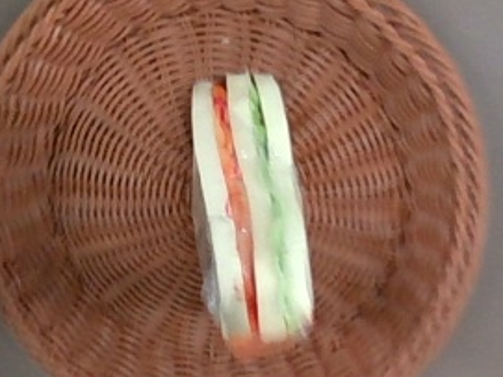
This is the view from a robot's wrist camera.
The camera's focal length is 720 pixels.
Given the round reddish-brown basket @ (78, 147) and the sandwich, the object that is smaller in reality is the sandwich.
Vertical direction in the photo, the sandwich to the round reddish-brown basket @ (78, 147): up.
The sandwich sits, compared with the round reddish-brown basket @ (78, 147), to the right in the photo.
